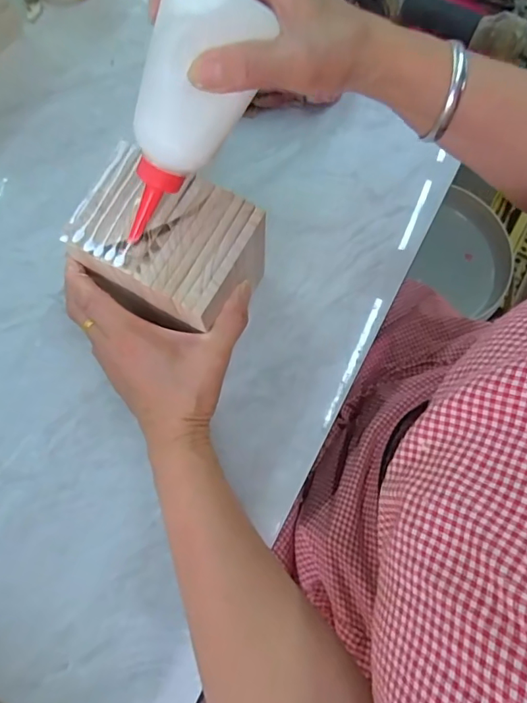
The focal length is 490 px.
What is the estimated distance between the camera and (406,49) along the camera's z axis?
10.79 inches

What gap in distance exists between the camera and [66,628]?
0.38 meters

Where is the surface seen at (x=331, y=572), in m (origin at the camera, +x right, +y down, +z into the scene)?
(0.050, 0.160, 0.382)

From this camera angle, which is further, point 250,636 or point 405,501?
point 250,636

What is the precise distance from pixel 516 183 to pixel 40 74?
18.18 inches

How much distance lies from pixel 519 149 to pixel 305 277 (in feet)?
0.65

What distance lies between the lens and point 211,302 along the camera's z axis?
320 millimetres

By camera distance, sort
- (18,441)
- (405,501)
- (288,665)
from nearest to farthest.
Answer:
(405,501) → (288,665) → (18,441)

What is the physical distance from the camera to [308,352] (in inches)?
16.61

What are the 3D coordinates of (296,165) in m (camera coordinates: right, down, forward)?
(0.033, -0.183, 0.468)

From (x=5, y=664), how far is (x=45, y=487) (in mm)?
117

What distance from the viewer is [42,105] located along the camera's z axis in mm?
473

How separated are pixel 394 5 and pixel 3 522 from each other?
0.59m

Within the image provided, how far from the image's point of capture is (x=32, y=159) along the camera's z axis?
0.45m

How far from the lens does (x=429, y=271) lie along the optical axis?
888 millimetres

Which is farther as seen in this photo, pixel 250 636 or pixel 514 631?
pixel 250 636

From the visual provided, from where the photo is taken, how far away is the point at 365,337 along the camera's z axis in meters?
0.43

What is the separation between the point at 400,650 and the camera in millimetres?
209

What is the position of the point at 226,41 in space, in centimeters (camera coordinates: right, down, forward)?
(-1.9, -16.1, 24.2)

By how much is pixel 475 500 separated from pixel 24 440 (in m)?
0.34

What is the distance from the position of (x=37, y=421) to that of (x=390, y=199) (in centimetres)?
36.6

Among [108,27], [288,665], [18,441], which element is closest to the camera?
[288,665]

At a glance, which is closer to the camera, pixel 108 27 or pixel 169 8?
pixel 169 8
